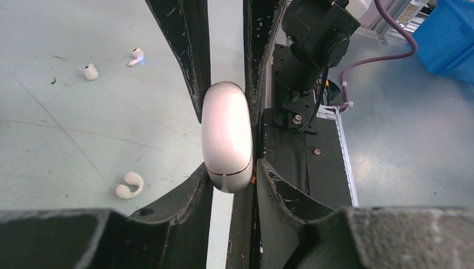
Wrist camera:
fingertips to the white earbud at x=133, y=179 under 6 cm? Nope
